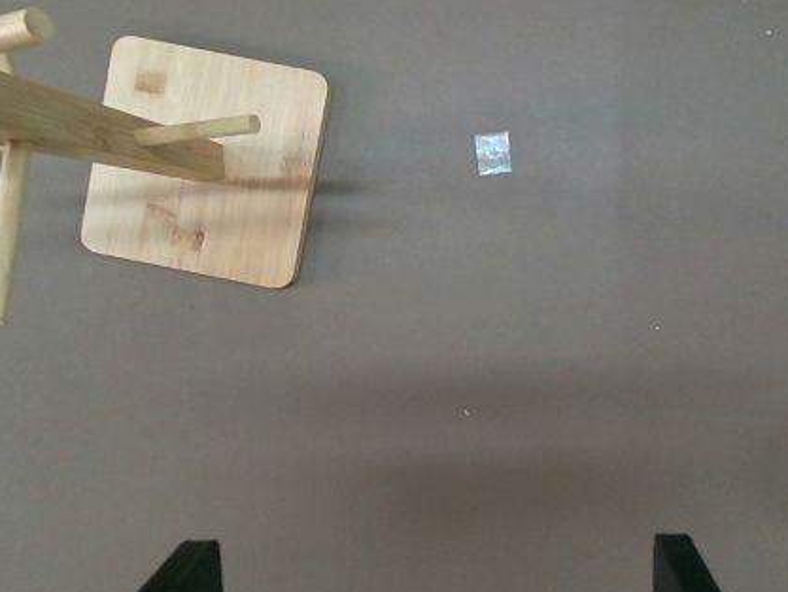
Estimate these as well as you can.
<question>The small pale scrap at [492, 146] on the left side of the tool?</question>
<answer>no</answer>
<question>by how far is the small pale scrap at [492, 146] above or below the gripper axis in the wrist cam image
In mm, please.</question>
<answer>124 mm up</answer>
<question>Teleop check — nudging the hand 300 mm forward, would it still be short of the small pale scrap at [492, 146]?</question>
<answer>yes</answer>
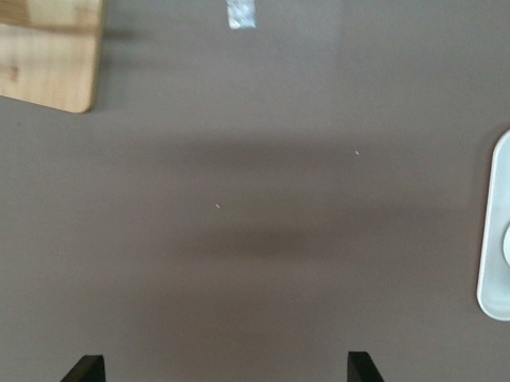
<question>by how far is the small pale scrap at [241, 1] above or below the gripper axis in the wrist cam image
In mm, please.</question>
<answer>230 mm up</answer>
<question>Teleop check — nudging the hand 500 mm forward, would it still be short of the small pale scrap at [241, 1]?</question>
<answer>no</answer>
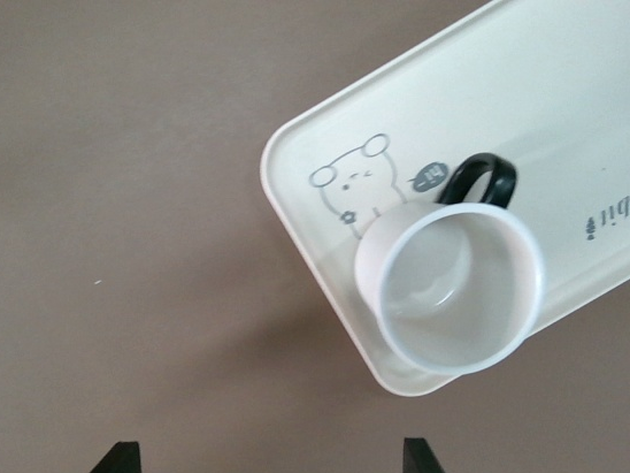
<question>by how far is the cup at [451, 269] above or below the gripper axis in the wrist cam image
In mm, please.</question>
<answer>56 mm up</answer>
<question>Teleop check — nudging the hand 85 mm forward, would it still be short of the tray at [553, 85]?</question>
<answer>yes</answer>
